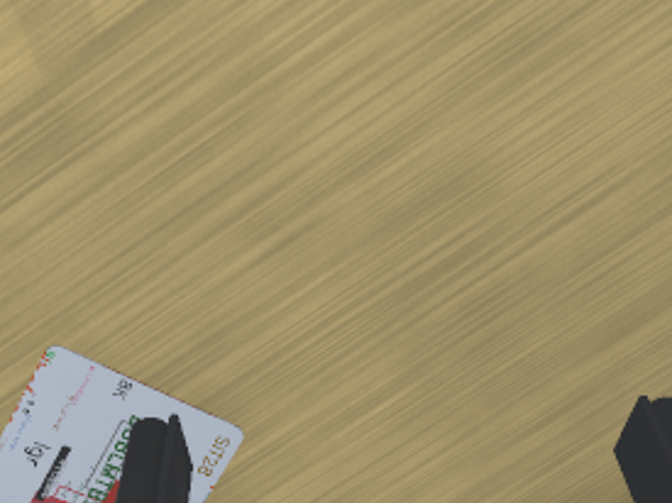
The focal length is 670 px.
<question>Say the depth of the card at pixel (57, 499). Use mm. Roughly is fine.</question>
<answer>approx. 166mm</answer>
<question>Say the depth of the surface at (37, 264). Use mm. Roughly is fine.</question>
<answer>approx. 153mm</answer>
<question>Say the depth of the surface at (162, 294). Use mm. Roughly is fine.</question>
<answer>approx. 160mm</answer>
<question>Say the depth of the surface at (130, 98). Use mm. Roughly is fine.</question>
<answer>approx. 150mm</answer>
<question>Say the depth of the surface at (448, 467). Use mm. Roughly is fine.</question>
<answer>approx. 186mm</answer>
<question>Say the depth of the surface at (602, 455). Use mm. Roughly is fine.</question>
<answer>approx. 194mm</answer>
<question>Estimate how far the surface at (84, 184) lies from the card at pixel (57, 499) in the physical scene. Use mm. Roughly is fine.</question>
<answer>approx. 82mm</answer>
<question>What's the distance to the surface at (54, 247) from the camera position? Use mm. Roughly is fine.</question>
<answer>approx. 153mm</answer>
